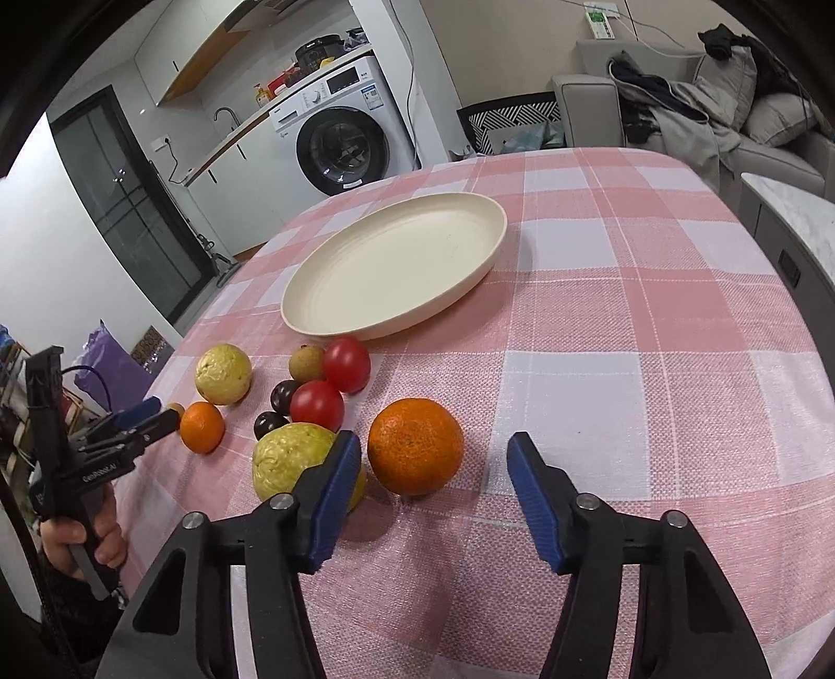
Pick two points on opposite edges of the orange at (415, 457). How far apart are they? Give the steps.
Real size: about 3.8 cm
Edge pixels: (415, 398), (415, 494)
Size in pixels = 494 - 398 = 96 px
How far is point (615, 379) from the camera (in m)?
0.14
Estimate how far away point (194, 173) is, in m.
1.51
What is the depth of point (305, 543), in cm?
6.3
